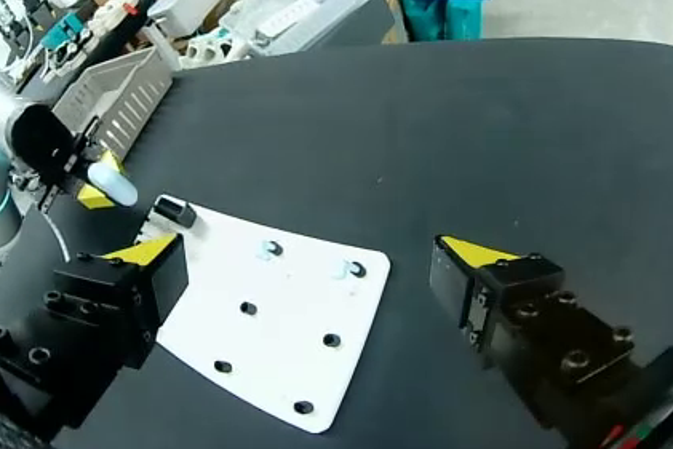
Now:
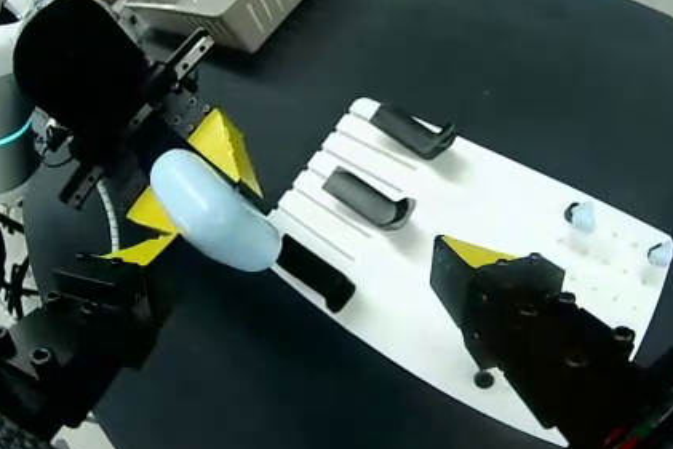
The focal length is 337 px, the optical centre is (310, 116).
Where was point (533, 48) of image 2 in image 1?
[276, 127]
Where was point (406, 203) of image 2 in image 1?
hidden
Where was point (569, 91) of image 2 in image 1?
[297, 155]
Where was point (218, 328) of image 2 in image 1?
hidden
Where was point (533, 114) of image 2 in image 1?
[264, 181]
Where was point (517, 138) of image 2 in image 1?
[250, 201]
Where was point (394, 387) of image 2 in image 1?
[183, 376]
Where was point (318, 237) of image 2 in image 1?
hidden
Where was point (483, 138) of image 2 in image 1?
[228, 206]
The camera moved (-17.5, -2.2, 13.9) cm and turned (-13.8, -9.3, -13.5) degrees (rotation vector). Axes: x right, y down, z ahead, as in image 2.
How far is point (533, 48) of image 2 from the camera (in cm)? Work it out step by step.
Match in image 1: (276, 127)
Lens distortion: too large to triangulate
Estimated depth ≈ 26.2 cm
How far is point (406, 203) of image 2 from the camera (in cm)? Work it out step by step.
Match in image 1: hidden, so can't triangulate
Estimated depth ≈ 19.2 cm
